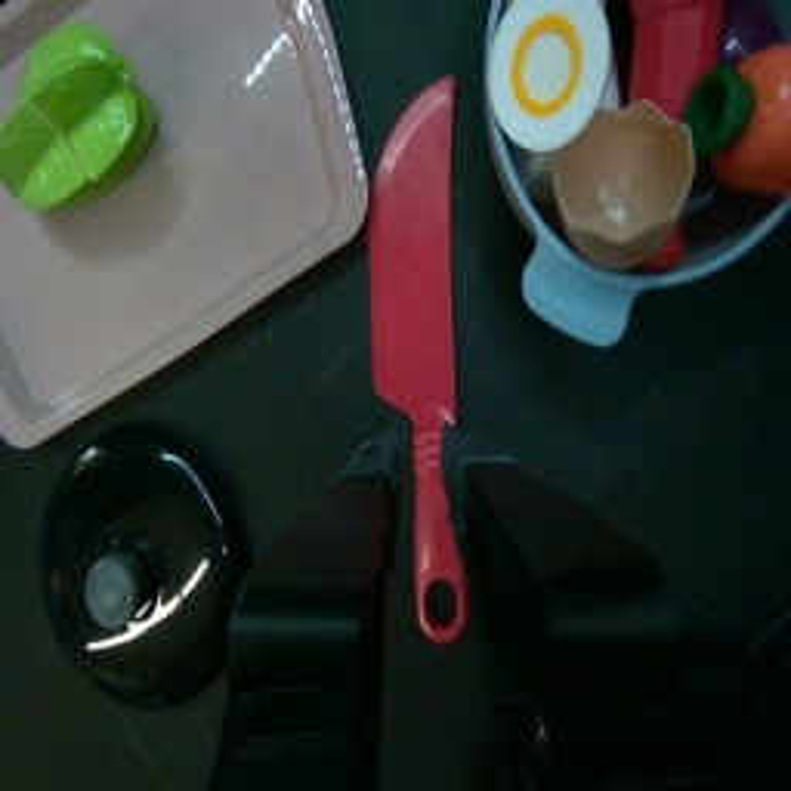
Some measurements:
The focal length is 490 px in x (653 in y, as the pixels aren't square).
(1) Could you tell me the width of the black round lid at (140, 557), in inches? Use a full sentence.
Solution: The estimated width of the black round lid at (140, 557) is 4.0 inches.
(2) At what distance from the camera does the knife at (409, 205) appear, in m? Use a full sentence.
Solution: The distance from the camera to the knife at (409, 205) is 0.238 metres.
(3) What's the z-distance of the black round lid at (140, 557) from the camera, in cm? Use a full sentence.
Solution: Measured from the camera, the black round lid at (140, 557) is 23.6 centimetres away.
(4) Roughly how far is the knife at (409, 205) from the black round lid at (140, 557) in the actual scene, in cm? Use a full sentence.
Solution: A string stretched from the knife at (409, 205) to the black round lid at (140, 557) would measure 18.5 centimetres.
